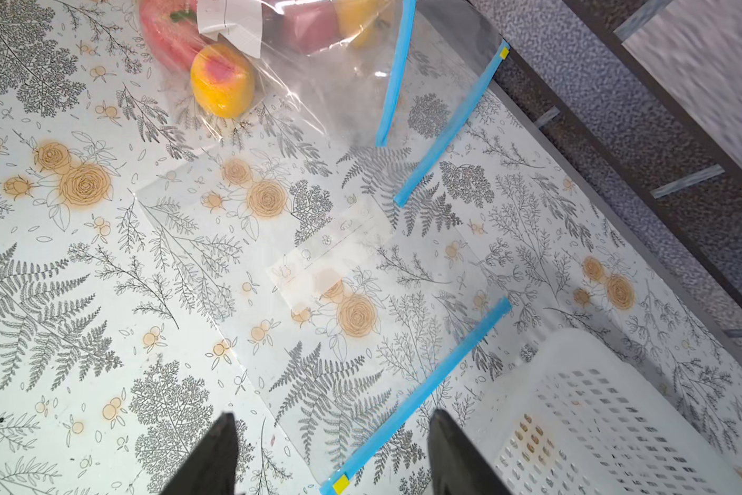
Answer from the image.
To tow the peach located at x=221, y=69 further from the centre of the photo, which side of it should the rope be tied to, left or right?
Answer: left
The peach would end up on which side, right or left, if the picture were turned through 360°?
Answer: left
